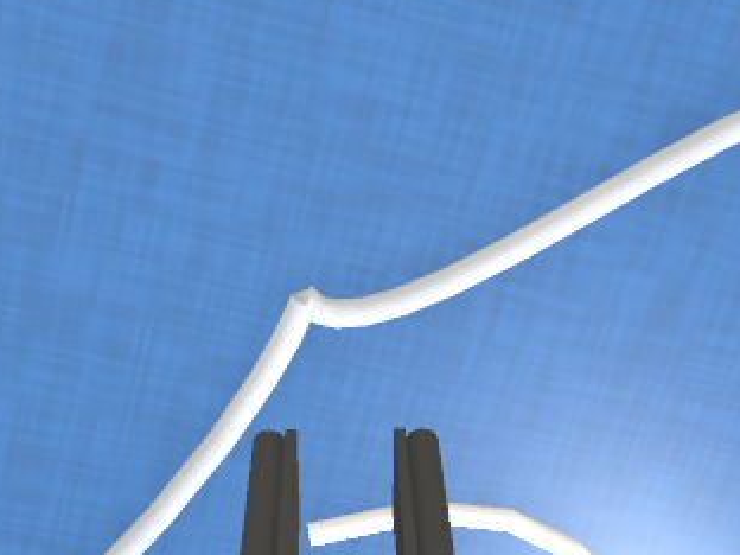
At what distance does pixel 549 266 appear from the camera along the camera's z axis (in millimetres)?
226

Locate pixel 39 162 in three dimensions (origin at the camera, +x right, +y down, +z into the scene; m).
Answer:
(-0.067, -0.023, 0.207)

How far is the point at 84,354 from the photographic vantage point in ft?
0.72

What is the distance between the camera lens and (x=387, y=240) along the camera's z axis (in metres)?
0.22

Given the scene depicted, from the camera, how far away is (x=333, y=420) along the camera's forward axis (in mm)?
232

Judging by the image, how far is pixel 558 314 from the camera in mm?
230

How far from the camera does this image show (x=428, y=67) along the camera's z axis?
0.688 feet

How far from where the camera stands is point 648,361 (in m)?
0.24

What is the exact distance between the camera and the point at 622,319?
232 mm

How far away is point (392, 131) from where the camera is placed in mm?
213

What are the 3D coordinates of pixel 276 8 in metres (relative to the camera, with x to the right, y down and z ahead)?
(-0.018, -0.053, 0.202)

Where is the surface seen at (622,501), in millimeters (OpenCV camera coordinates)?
(59, 52, 247)
